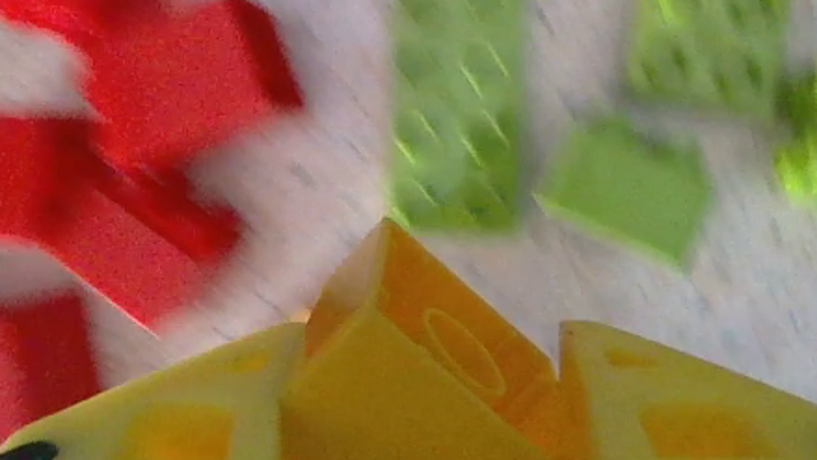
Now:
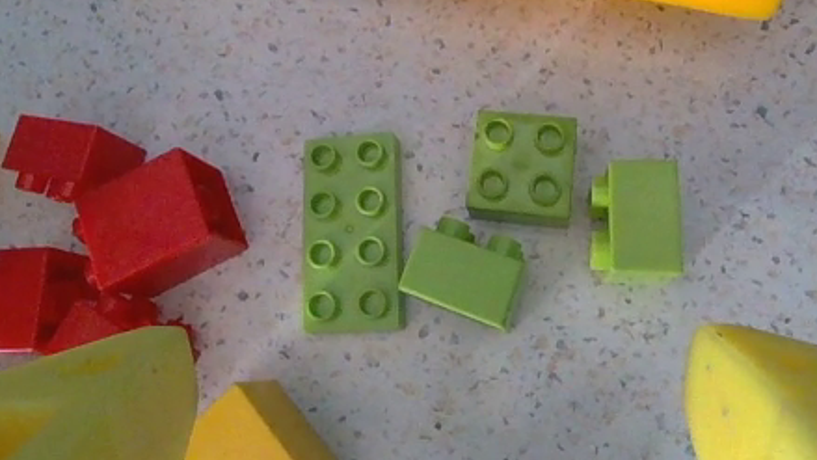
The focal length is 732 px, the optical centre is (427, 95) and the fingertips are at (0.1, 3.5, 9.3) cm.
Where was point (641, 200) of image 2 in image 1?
out of view
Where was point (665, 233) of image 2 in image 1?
out of view
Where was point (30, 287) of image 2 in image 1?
[35, 162]
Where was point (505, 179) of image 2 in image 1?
[683, 60]
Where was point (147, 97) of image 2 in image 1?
out of view
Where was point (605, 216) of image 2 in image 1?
out of view
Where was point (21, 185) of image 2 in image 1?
out of view
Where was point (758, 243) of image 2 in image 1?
out of view
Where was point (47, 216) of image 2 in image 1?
[36, 56]
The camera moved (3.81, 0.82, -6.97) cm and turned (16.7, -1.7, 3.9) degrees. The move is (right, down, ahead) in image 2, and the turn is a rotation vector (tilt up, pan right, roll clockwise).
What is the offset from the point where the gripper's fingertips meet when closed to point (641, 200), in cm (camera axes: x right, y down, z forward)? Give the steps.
Match in image 1: out of view, so can't triangulate
Estimated depth ≈ 20.3 cm
Right of the camera = (x - centre x) · depth / focal length = (641 - 427) · 20.3 / 732 = 5.9 cm
Down from the camera = (y - centre y) · depth / focal length = (200 - 95) · 20.3 / 732 = 2.9 cm
From the fingertips = (right, down, depth) - fingertips = (5.9, 2.9, 20.3) - (0.1, 3.5, 9.3) = (5.8, -0.6, 11.0) cm
Between the fingers? no
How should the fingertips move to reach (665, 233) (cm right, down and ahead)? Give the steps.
Match in image 1: out of view, so can't triangulate
Estimated depth ≈ 19.9 cm
Right of the camera = (x - centre x) · depth / focal length = (665 - 427) · 19.9 / 732 = 6.5 cm
Down from the camera = (y - centre y) · depth / focal length = (233 - 95) · 19.9 / 732 = 3.8 cm
From the fingertips = (right, down, depth) - fingertips = (6.5, 3.8, 19.9) - (0.1, 3.5, 9.3) = (6.4, 0.3, 10.6) cm
Between the fingers? no
